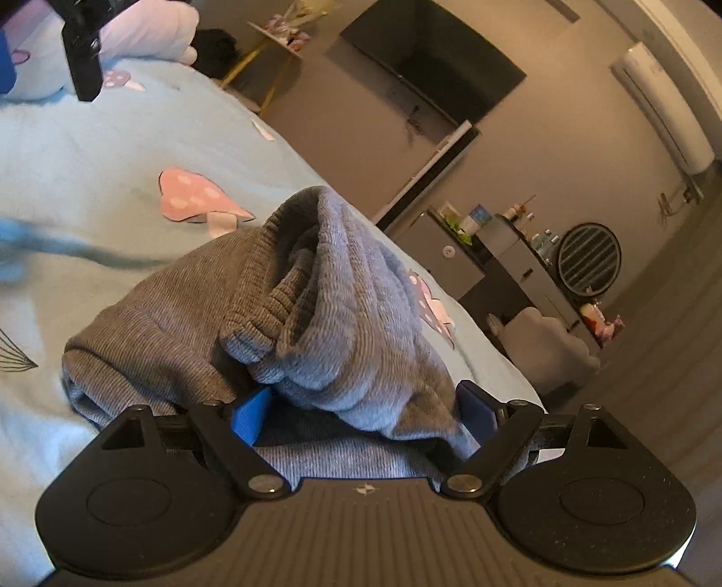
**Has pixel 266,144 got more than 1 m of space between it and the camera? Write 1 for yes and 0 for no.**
0

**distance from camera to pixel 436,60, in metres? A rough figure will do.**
1.4 m.

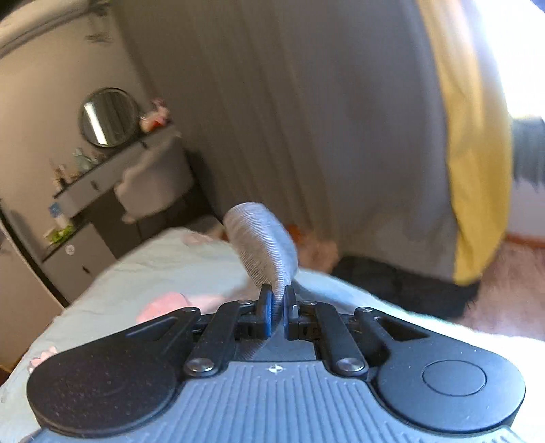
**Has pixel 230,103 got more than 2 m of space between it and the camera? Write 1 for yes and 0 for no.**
0

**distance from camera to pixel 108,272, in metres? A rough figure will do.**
0.5 m.

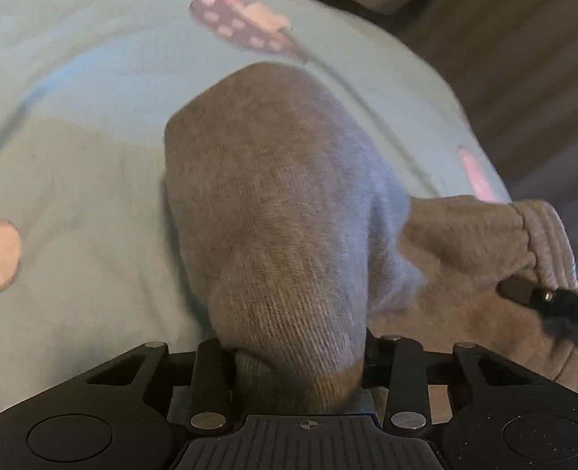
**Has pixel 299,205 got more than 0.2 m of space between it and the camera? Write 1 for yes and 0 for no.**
0

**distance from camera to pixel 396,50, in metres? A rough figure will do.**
0.6 m.

